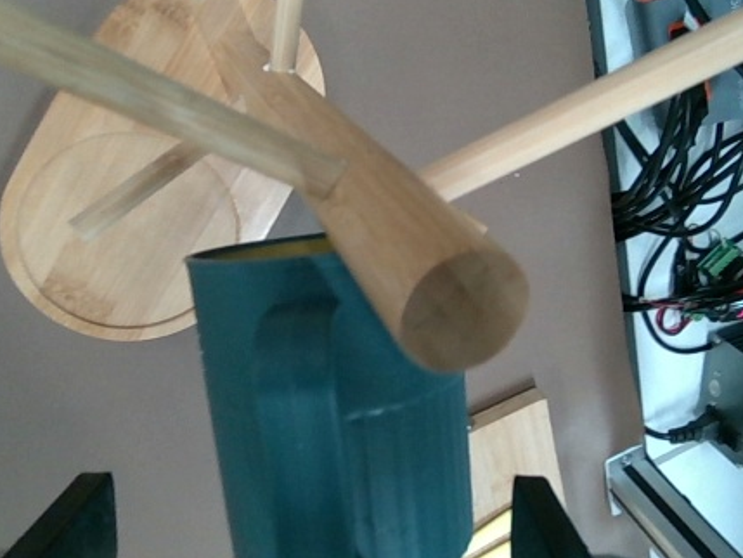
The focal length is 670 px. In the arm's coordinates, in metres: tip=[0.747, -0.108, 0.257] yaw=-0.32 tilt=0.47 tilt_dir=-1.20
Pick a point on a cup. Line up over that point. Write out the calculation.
Cup: pixel (333, 444)
Spot straight below the gripper: (313, 514)
Gap right in the image: about 0.004 m
Gap up in the image: about 0.027 m
Image right, in the arm's axes = (cos(yaw), sin(yaw)) = (cos(-0.32), sin(-0.32)) = (0.949, -0.315)
Image up, in the arm's axes = (-sin(yaw), cos(yaw)) = (0.315, 0.949)
Move = gap right * image right + gap up * image up = 0.004 * (0.949, -0.315) + 0.027 * (0.315, 0.949) = (0.012, 0.024) m
Goal = tip + move = (0.747, -0.108) + (0.012, 0.024) = (0.759, -0.084) m
Distance to move = sqrt(0.012^2 + 0.024^2) = 0.027 m
Lined up already (within 0.02 m)? 0.027 >= 0.02, so no
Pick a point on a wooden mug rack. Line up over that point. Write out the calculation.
Wooden mug rack: pixel (385, 219)
Spot straight below the gripper: (313, 514)
Gap right in the image: about 0.015 m
Gap up in the image: about 0.080 m
Image right, in the arm's axes = (cos(yaw), sin(yaw)) = (cos(-0.32), sin(-0.32)) = (0.949, -0.315)
Image up, in the arm's axes = (-sin(yaw), cos(yaw)) = (0.315, 0.949)
Move = gap right * image right + gap up * image up = 0.015 * (0.949, -0.315) + 0.080 * (0.315, 0.949) = (0.039, 0.071) m
Goal = tip + move = (0.747, -0.108) + (0.039, 0.071) = (0.786, -0.037) m
Distance to move = sqrt(0.039^2 + 0.071^2) = 0.081 m
Lined up already (within 0.02 m)? 0.081 >= 0.02, so no
